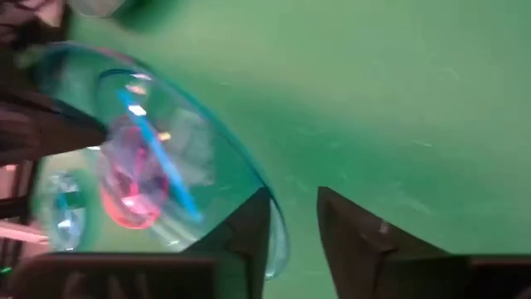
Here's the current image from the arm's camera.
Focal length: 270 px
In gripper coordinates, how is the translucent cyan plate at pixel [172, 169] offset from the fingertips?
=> left: 131 mm, down: 84 mm, forward: 213 mm
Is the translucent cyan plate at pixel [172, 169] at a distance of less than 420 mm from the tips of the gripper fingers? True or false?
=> true
